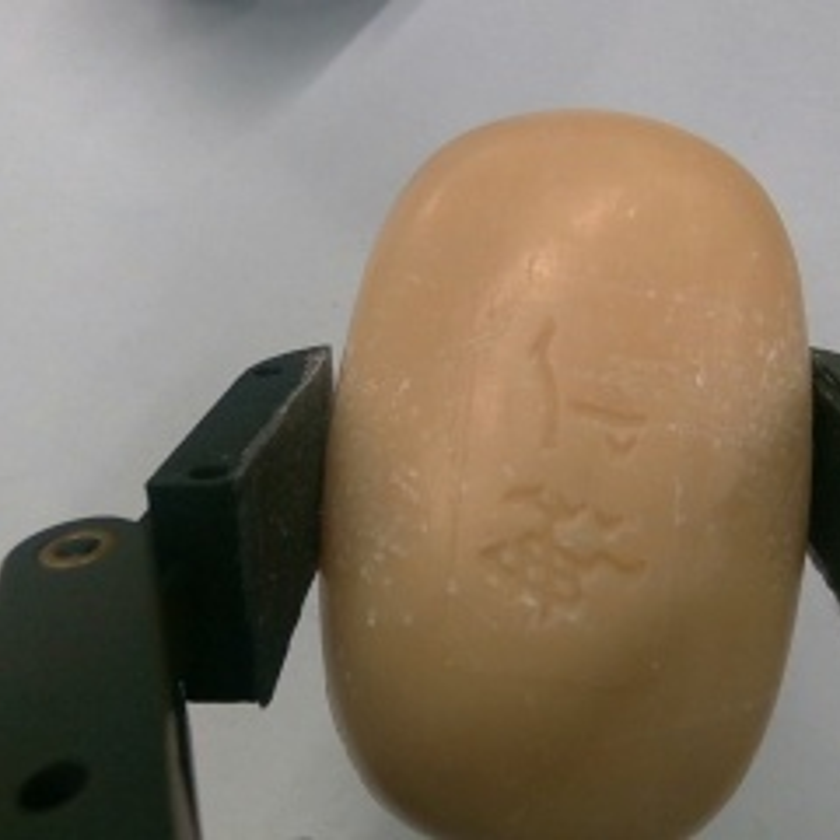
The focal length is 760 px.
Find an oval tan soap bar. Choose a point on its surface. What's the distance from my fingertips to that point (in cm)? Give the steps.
Where the fingertips would meet: pixel (544, 387), depth ≈ 10.8 cm
Oval tan soap bar: pixel (568, 460), depth ≈ 8.0 cm
Forward = object depth - fingertip depth = 8.0 - 10.8 = -2.8 cm
Right of the fingertips ≈ 0.1 cm
Down from the fingertips ≈ 0.9 cm
Distance = √(forward² + right² + down²) = √((-2.8)² + 0.1² + 0.9²) = 2.9 cm
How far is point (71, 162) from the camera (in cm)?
21.8
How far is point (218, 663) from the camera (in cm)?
7.7
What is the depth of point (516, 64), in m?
0.22
